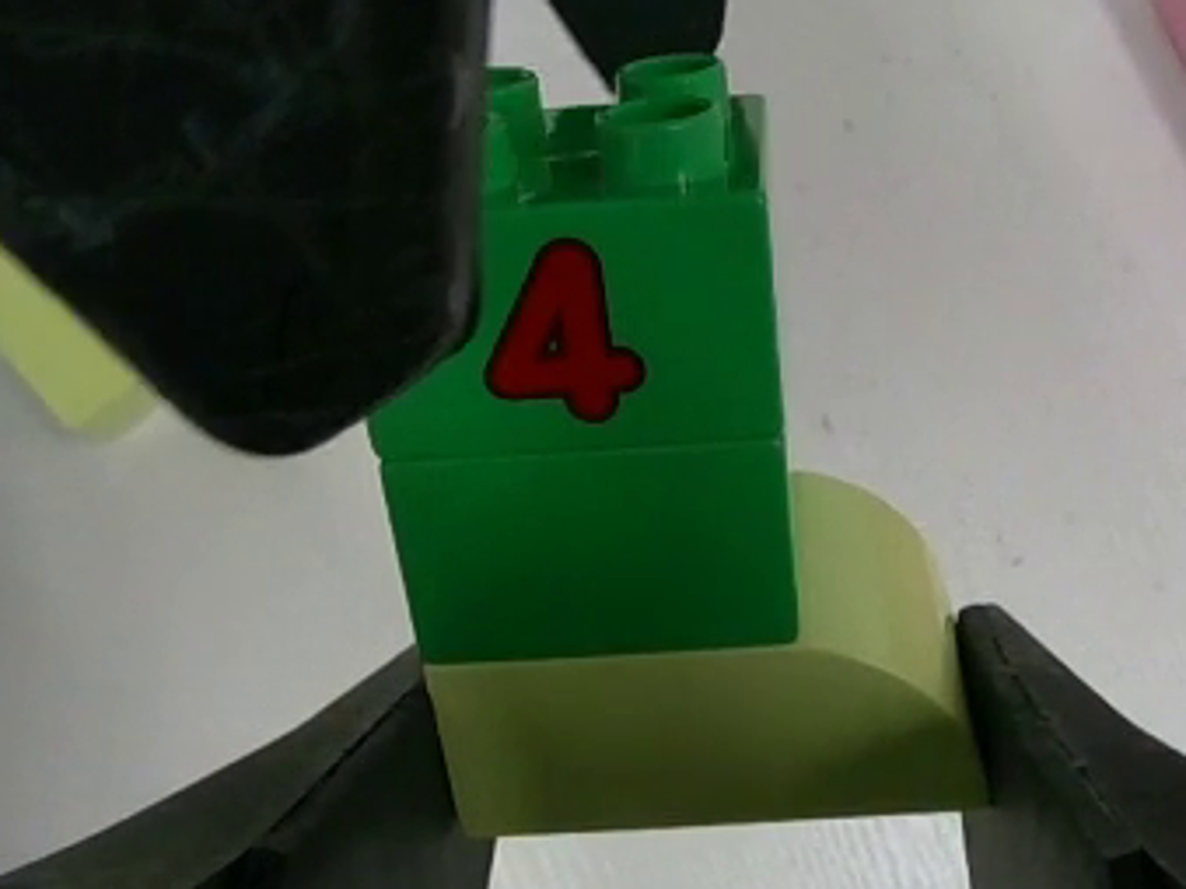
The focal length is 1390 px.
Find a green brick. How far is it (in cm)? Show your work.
Position in the image: (620, 551)
Endpoints: (402, 565), (793, 540)
Apparent size = sqrt((793 - 402)^2 + (565 - 540)^2) = 392 px
Actual size: about 3.1 cm
Depth = focal length * actual size / apparent size = 1390 * 3.1 / 392 = 11.0 cm
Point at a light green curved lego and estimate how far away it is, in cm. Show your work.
Position in the image: (837, 719)
Endpoints: (427, 670), (948, 639)
Apparent size = sqrt((948 - 427)^2 + (670 - 639)^2) = 522 px
Actual size: about 4.7 cm
Depth = focal length * actual size / apparent size = 1390 * 4.7 / 522 = 12.5 cm
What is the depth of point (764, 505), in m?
0.109
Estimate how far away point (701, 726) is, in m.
0.118
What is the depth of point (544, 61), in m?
0.328
